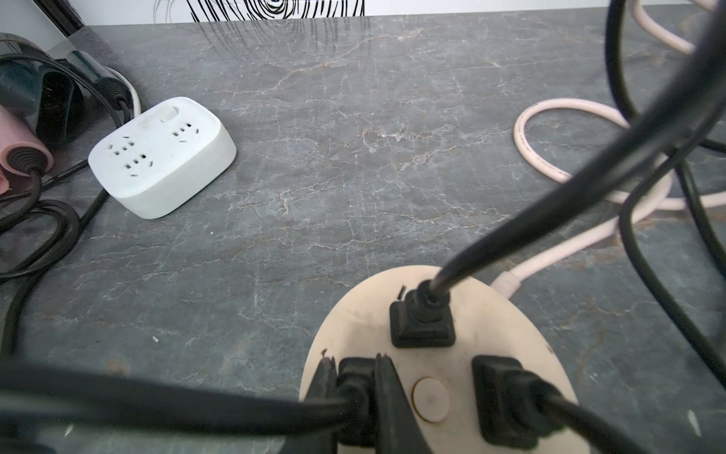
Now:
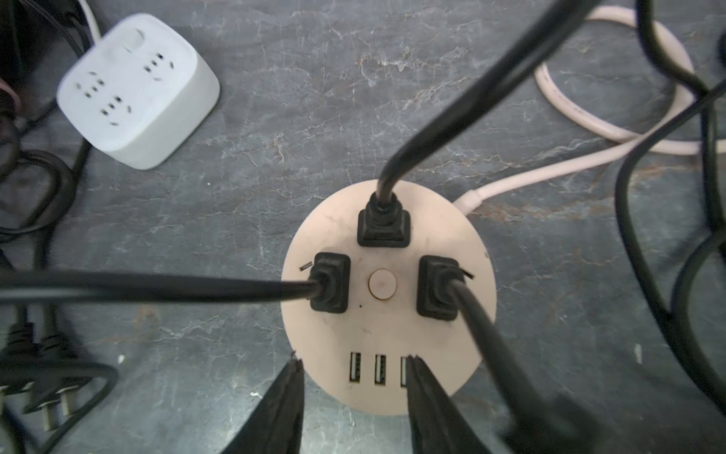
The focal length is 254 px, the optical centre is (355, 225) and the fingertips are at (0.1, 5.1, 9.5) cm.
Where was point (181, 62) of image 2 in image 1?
[206, 129]
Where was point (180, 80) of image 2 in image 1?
[202, 142]
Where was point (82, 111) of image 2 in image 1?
[108, 166]
